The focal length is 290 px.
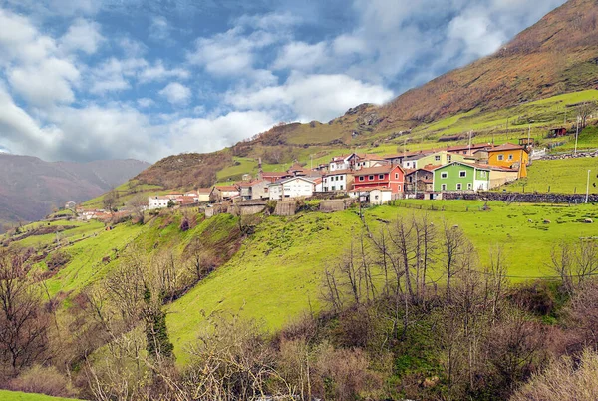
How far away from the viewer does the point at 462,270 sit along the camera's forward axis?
77.9 ft

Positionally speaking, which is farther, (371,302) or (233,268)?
(233,268)

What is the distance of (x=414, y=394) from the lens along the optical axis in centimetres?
2095

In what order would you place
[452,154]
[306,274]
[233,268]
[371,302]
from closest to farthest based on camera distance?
[371,302] → [306,274] → [233,268] → [452,154]

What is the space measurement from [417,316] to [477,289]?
6304 mm

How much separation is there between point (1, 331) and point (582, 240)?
5853cm

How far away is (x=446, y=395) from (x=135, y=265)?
30.6 meters

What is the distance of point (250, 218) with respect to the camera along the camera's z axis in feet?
199

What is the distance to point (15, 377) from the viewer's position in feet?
83.9

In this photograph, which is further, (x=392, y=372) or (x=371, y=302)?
(x=371, y=302)

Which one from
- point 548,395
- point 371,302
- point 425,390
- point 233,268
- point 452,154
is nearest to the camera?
point 548,395

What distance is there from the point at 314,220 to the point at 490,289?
3170 centimetres

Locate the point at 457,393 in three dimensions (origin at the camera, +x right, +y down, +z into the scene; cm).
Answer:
(1094, 1327, 2023)

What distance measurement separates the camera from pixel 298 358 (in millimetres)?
21844

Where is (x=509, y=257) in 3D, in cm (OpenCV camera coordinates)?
(2101, 571, 2931)

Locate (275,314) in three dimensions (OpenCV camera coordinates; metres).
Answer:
(-2.41, 11.76, 30.30)

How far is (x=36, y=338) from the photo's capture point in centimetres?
3297

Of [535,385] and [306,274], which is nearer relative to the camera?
[535,385]

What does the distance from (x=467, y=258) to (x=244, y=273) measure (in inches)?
1114

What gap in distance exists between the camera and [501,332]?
20094 mm

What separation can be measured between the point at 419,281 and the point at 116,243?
78985mm

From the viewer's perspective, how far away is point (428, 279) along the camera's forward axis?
30.6 meters

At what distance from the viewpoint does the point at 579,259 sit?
83.8ft
